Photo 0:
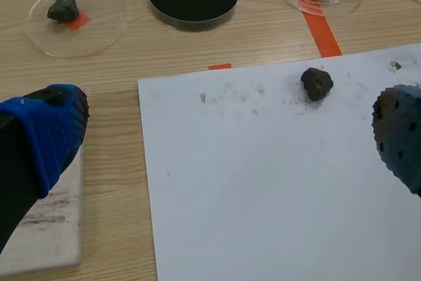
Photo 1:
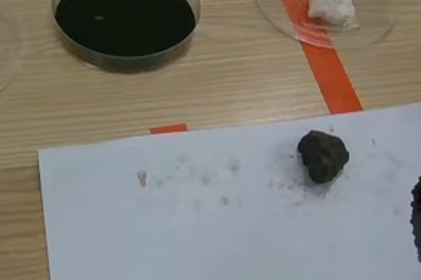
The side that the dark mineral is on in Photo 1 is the right.
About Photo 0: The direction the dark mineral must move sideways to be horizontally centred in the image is left.
